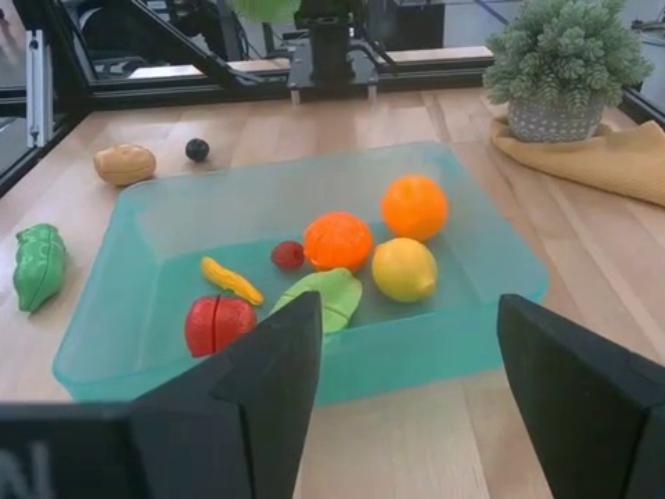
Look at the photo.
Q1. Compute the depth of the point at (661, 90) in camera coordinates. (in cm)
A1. It's roughly 259.8 cm from the lens.

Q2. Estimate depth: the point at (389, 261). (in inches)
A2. It's roughly 11.8 in from the lens.

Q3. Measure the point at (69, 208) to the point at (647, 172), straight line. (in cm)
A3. The distance is about 55.0 cm.

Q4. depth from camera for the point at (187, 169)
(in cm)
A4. That's 50.2 cm.

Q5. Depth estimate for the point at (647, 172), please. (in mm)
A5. Estimated at 378 mm.

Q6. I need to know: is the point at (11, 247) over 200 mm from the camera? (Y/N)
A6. Y

